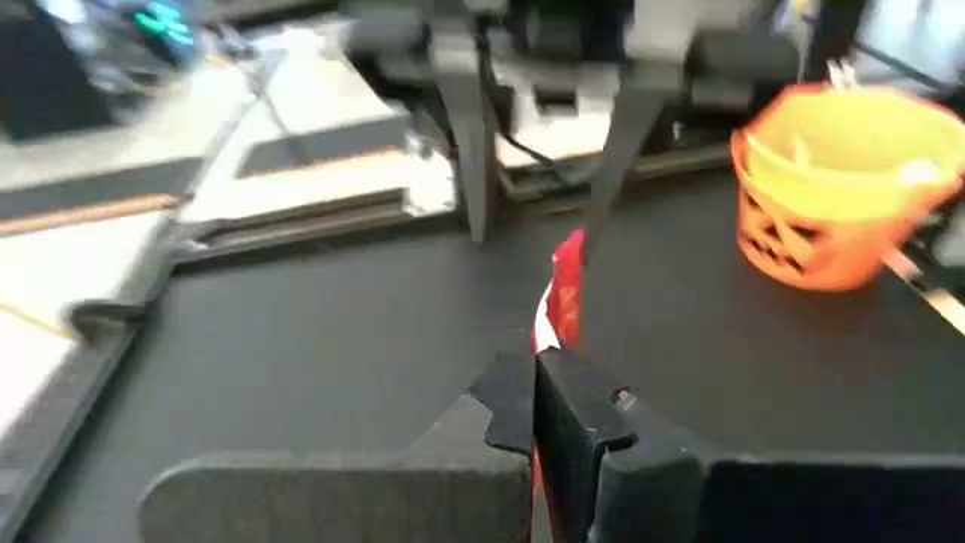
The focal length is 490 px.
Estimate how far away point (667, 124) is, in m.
0.215
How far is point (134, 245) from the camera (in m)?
2.251
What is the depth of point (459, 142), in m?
0.212
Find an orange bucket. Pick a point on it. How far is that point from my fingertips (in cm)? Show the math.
Where the fingertips would meet: at (531, 361), depth ≈ 11.0 cm
Orange bucket: at (849, 156), depth ≈ 43.0 cm
Forward = object depth - fingertip depth = 43.0 - 11.0 = 32.0 cm
Right of the fingertips ≈ 31.3 cm
Down from the fingertips ≈ -12.6 cm
Straight-line distance = √(forward² + right² + down²) = √(32.0² + 31.3² + (-12.6)²) = 46.5 cm
